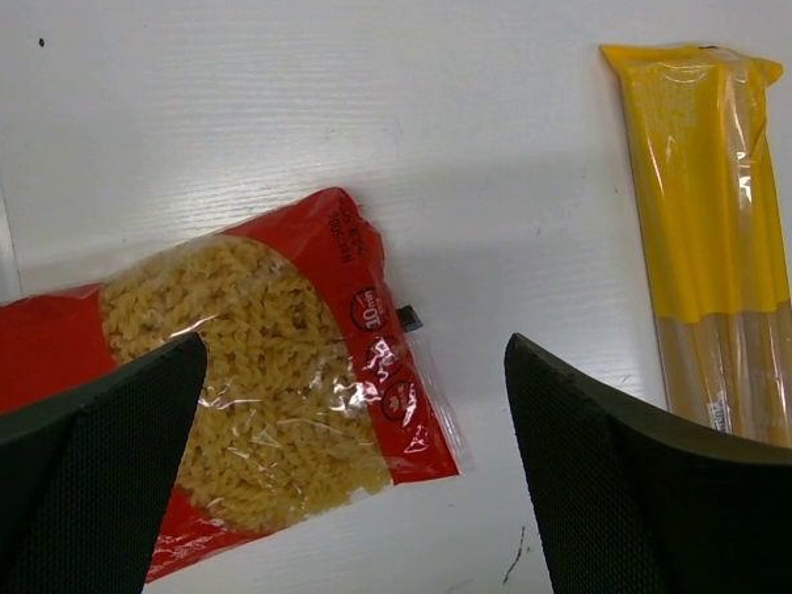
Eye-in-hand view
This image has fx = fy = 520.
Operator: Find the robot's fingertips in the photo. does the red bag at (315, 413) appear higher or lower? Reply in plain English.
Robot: The red bag at (315, 413) is lower in the photo.
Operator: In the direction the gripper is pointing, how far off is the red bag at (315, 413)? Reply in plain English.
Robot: The approach depth from the fingertips to the red bag at (315, 413) is about 3.3 centimetres.
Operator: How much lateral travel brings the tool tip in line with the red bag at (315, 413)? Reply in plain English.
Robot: With respect to the gripper tips, the lateral displacement of the red bag at (315, 413) is 2.3 centimetres left.
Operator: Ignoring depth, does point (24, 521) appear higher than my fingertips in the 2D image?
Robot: No.
